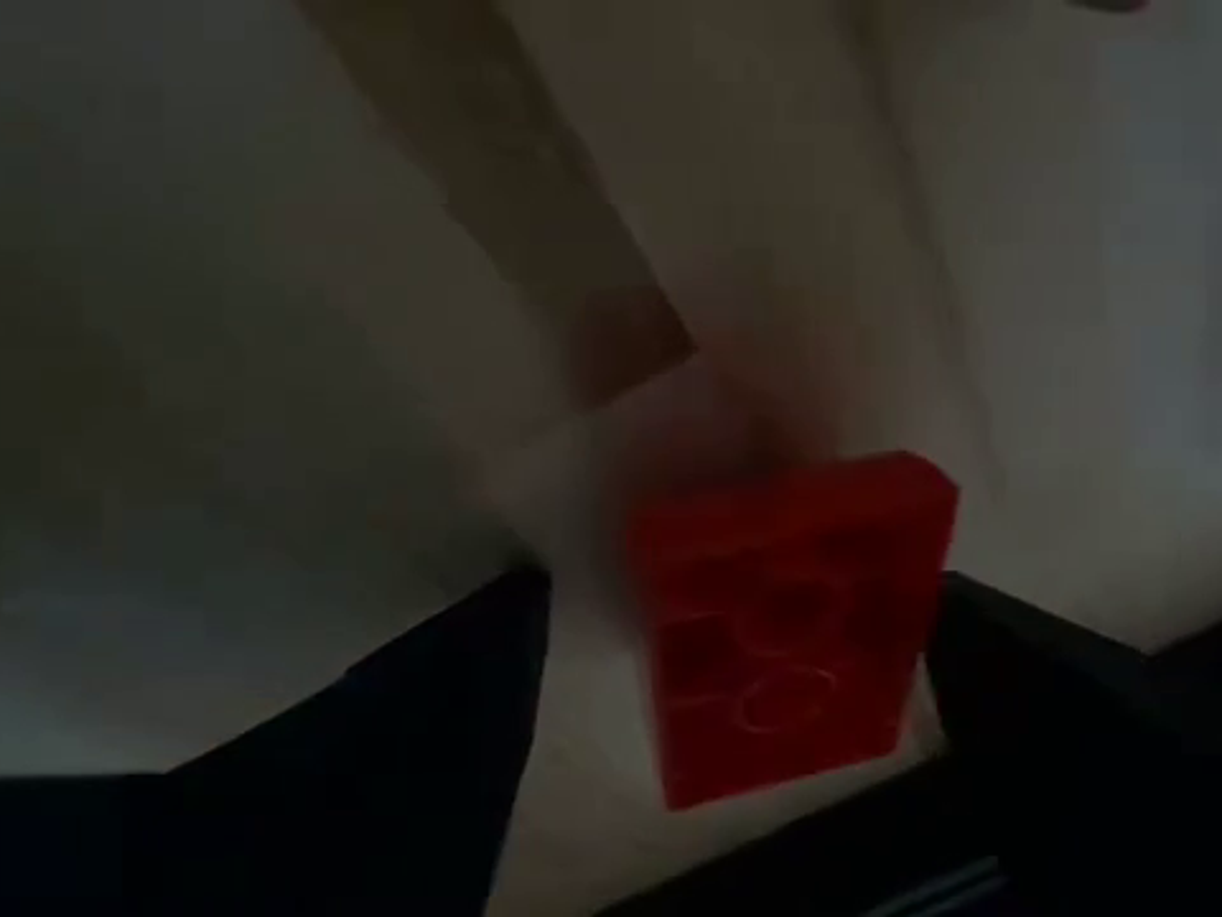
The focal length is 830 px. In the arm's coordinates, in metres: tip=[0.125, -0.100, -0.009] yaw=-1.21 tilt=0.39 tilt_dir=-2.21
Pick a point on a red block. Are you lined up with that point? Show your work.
Red block: at (785, 564)
Going straight down, the gripper lands at: (739, 603)
Gap right in the picture ≈ -0.002 m
Gap up in the picture ≈ 0.024 m
Picture right, in the arm's axes = (cos(yaw), sin(yaw)) = (cos(-1.21), sin(-1.21)) = (0.353, -0.936)
Picture up, in the arm's axes = (-sin(yaw), cos(yaw)) = (0.936, 0.353)
Move = gap right × picture right + gap up × picture up = -0.002 × (0.353, -0.936) + 0.024 × (0.936, 0.353) = (0.022, 0.010) m
Target = tip + move = (0.125, -0.100) + (0.022, 0.010) = (0.147, -0.090) m
Length of the move = √(0.022² + 0.010²) = 0.024 m
Lined up (within 0.02 m)? 0.024 ≥ 0.02, so no
